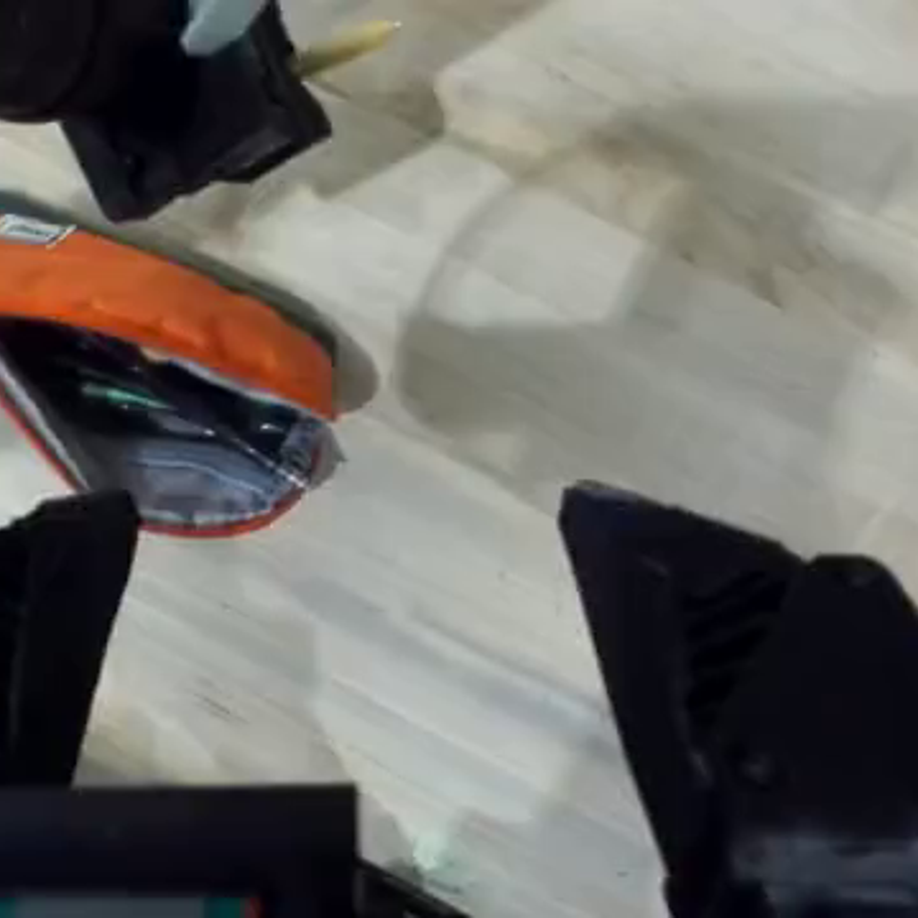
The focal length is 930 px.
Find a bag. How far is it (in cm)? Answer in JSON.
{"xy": [164, 437], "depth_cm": 45.9}
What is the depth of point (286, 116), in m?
0.26
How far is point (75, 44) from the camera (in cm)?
22.7
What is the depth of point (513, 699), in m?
0.50
